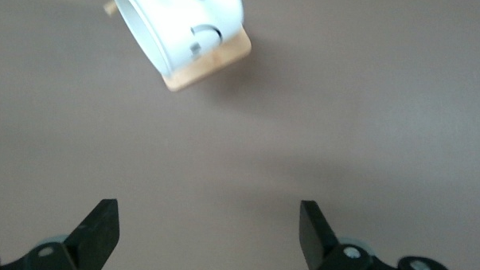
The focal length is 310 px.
### Is the arm lined up on the cup at <185, 13>, give or take 2 inches? (Y/N)
N

### After going 5.7 inches forward, am I still short of the cup at <185, 13>? (Y/N)
N

